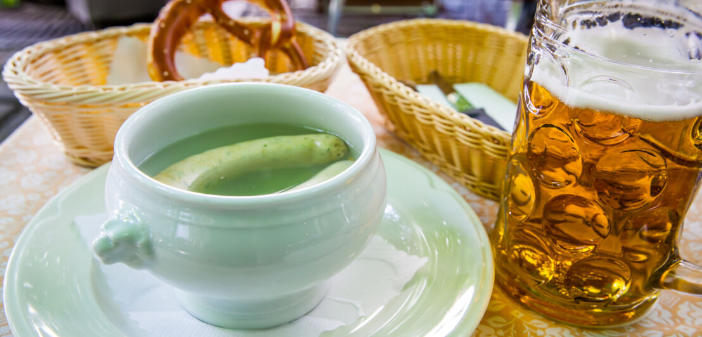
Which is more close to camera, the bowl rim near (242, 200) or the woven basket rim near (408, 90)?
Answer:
the bowl rim
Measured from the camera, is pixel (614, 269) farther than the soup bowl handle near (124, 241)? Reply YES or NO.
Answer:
YES
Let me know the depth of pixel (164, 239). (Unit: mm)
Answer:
around 332 millimeters
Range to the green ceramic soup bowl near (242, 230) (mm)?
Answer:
around 327 millimeters
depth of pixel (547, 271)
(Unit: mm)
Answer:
around 411 millimeters
